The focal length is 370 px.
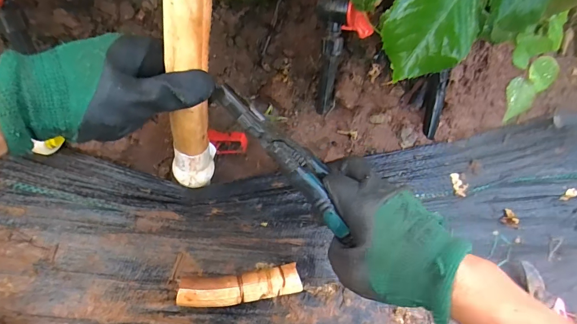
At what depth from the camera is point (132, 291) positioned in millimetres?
420

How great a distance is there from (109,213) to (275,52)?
0.844 feet

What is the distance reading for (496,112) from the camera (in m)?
0.471

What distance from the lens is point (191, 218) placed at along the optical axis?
16.68 inches

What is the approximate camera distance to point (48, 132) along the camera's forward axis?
237mm

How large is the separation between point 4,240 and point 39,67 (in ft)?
0.946

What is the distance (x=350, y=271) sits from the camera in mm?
285

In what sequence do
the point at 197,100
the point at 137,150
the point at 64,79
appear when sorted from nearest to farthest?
the point at 64,79 → the point at 197,100 → the point at 137,150

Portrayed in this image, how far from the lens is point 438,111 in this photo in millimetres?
430

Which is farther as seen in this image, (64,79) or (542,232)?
(542,232)

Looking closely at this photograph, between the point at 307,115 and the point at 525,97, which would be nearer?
the point at 525,97

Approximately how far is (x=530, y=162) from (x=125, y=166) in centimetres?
50.6

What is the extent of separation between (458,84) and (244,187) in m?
0.272

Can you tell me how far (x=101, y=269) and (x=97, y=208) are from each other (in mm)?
70

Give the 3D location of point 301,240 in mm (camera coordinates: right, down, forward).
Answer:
(16, 93, 441)

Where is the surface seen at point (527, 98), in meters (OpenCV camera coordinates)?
(0.182, -0.048, 0.283)

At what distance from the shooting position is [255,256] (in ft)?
1.440

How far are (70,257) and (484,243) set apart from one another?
50.5 centimetres

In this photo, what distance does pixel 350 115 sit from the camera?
0.425 m

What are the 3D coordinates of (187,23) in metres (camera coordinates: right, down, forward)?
(-0.066, -0.091, 0.243)

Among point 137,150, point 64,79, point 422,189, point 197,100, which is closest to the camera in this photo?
point 64,79

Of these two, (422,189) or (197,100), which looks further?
(422,189)

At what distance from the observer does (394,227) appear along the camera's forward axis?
26.8cm
